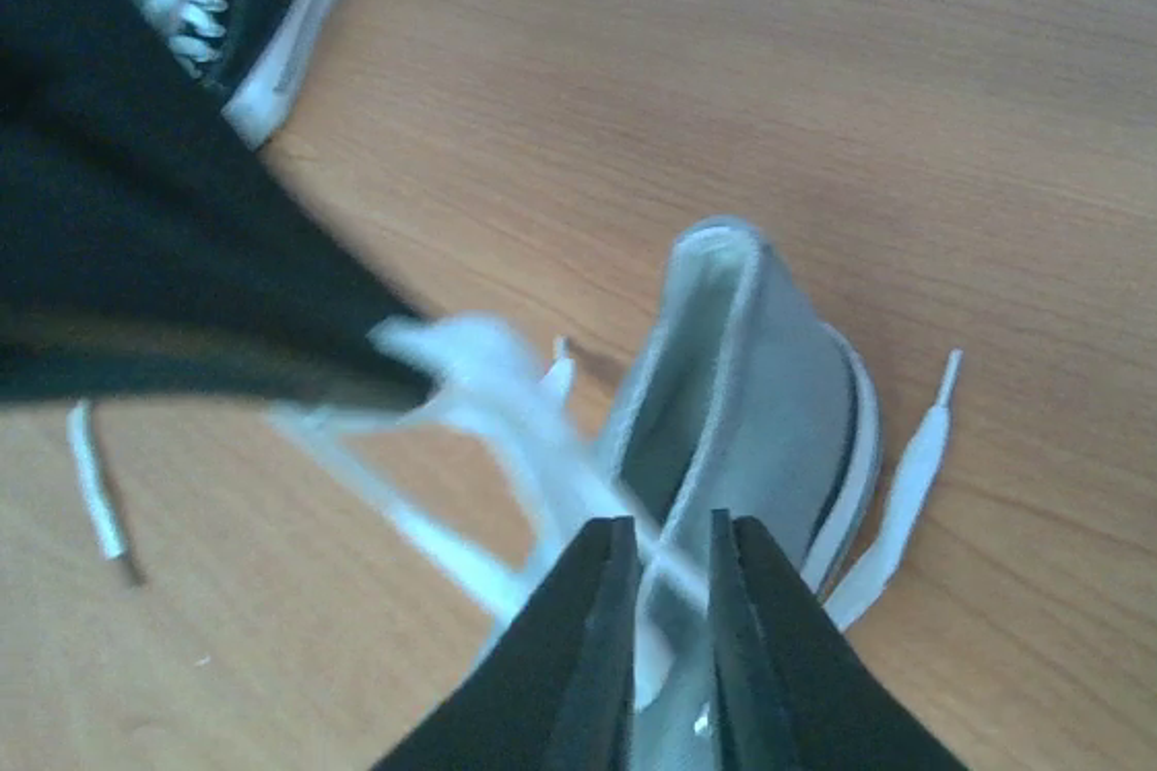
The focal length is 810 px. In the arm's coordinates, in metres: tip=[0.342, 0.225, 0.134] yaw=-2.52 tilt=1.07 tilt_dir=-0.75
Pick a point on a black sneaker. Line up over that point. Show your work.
Black sneaker: pixel (240, 13)
Spot straight below the gripper: (850, 690)
Offset right in the image ~ -0.268 m
Offset up in the image ~ 0.313 m
Image right, in the arm's axes = (cos(yaw), sin(yaw)) = (cos(-2.52), sin(-2.52)) = (-0.813, -0.582)
Image up, in the arm's axes = (-sin(yaw), cos(yaw)) = (0.582, -0.813)
Move = offset right * image right + offset up * image up = -0.268 * (-0.813, -0.582) + 0.313 * (0.582, -0.813) = (0.400, -0.098) m
Goal = tip + move = (0.342, 0.225) + (0.400, -0.098) = (0.742, 0.127) m
Length of the move = sqrt(0.400**2 + (-0.098)**2) = 0.412 m
Lined up to begin with (within 0.02 m)? 0.412 >= 0.02, so no
